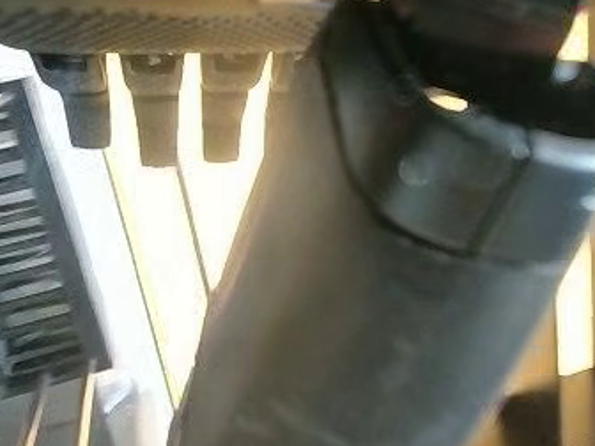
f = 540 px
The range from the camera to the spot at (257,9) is 6.4 centimetres.
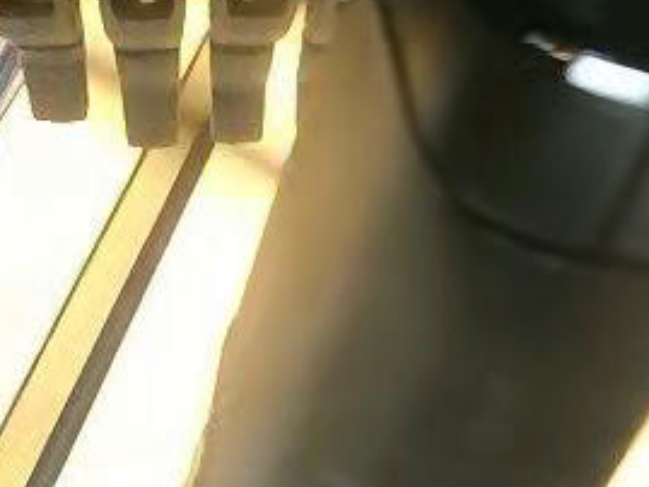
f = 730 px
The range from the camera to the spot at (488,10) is 5.1 centimetres.
